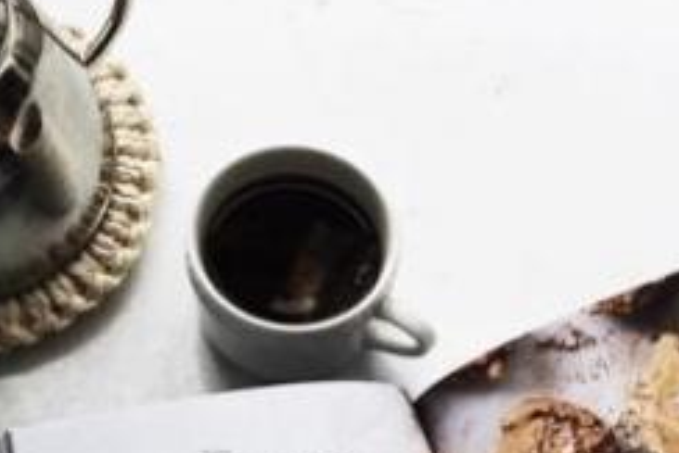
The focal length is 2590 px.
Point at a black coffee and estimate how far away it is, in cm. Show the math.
Location: (293, 251)
Edge pixels: (201, 243), (379, 259)
Span in the image = sqrt((379 - 201)^2 + (259 - 243)^2) = 179 px
Physical span ≈ 6.5 cm
Depth = focal length * physical span / span in the image = 2590 * 6.5 / 179 = 94.1 cm
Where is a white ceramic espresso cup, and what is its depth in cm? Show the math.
Location: (301, 337)
Edge pixels: (246, 157), (340, 368)
Span in the image = sqrt((340 - 246)^2 + (368 - 157)^2) = 231 px
Physical span ≈ 8.3 cm
Depth = focal length * physical span / span in the image = 2590 * 8.3 / 231 = 93.1 cm
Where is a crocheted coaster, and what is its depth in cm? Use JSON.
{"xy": [4, 312], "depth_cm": 95.0}
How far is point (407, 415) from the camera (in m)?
0.940
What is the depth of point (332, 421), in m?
0.931
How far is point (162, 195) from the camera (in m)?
0.982
